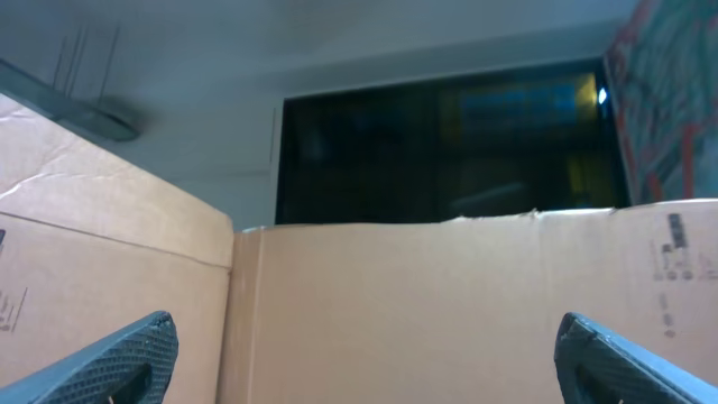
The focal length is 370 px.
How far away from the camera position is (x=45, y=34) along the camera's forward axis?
9.532 ft

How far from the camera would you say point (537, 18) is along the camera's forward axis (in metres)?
2.38

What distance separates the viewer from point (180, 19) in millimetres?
2666

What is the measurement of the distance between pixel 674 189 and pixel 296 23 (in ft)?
8.15

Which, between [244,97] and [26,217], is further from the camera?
[244,97]

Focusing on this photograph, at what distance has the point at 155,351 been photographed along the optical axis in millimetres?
75

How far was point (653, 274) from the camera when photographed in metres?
0.68

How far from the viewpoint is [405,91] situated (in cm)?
293.2

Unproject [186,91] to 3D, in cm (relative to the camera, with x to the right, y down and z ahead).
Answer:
(-156.9, -100.9, 328.3)

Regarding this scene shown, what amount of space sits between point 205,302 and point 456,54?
249.0 cm

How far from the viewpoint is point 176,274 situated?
0.79 metres

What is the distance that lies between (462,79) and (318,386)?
8.471 ft

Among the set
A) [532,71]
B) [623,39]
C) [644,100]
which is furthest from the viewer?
[532,71]

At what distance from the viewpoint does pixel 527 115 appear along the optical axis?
2607mm

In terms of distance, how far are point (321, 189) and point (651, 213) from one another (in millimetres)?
2372

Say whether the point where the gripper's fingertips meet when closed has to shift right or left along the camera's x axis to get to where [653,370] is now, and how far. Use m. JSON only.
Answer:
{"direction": "right", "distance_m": 0.053}

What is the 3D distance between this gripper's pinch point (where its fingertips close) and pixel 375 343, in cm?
76.5

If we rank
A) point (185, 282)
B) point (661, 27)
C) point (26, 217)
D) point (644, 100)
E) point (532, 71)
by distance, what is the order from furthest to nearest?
point (532, 71), point (644, 100), point (661, 27), point (185, 282), point (26, 217)

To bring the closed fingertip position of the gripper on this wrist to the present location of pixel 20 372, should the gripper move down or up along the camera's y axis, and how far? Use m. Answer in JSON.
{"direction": "down", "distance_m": 0.192}

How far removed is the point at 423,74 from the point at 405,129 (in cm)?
46.8

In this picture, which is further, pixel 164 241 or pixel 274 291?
pixel 274 291

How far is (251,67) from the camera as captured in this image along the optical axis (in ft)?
9.81

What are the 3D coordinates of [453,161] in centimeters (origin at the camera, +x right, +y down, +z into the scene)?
(68.5, -30.7, 267.1)

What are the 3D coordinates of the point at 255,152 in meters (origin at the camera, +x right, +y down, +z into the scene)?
(-0.907, -0.440, 3.154)

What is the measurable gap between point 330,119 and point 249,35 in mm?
872

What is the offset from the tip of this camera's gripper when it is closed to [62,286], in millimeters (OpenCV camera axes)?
(-445, 92, 445)
